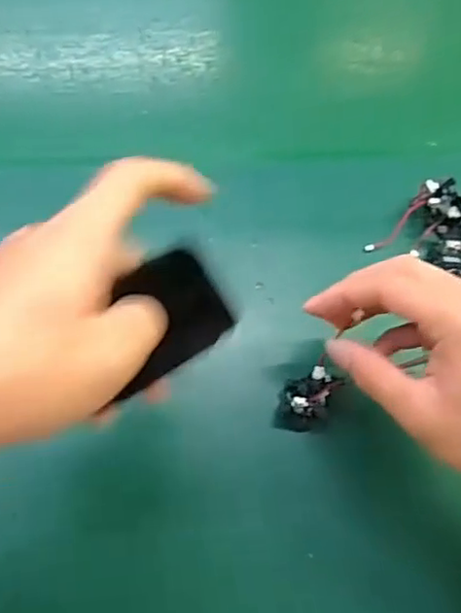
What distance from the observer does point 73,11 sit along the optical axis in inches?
47.48

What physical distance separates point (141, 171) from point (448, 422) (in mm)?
181

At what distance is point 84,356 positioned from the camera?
0.658ft

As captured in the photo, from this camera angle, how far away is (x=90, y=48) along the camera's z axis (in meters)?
0.48

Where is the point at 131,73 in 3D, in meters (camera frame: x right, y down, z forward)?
(-0.077, -0.179, 0.474)

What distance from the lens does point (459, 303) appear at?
0.31m

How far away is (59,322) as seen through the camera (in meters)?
0.19

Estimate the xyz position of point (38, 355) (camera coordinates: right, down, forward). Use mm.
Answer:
(-60, 15, 188)

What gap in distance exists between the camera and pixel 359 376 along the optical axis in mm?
335

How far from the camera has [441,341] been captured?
304 mm

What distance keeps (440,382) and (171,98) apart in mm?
297

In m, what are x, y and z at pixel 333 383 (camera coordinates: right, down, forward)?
(0.057, 0.045, 0.379)

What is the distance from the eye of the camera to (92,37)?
48.1 cm

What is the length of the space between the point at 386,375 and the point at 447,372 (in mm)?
30

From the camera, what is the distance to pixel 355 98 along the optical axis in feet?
4.75

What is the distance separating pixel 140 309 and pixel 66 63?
31.8 cm
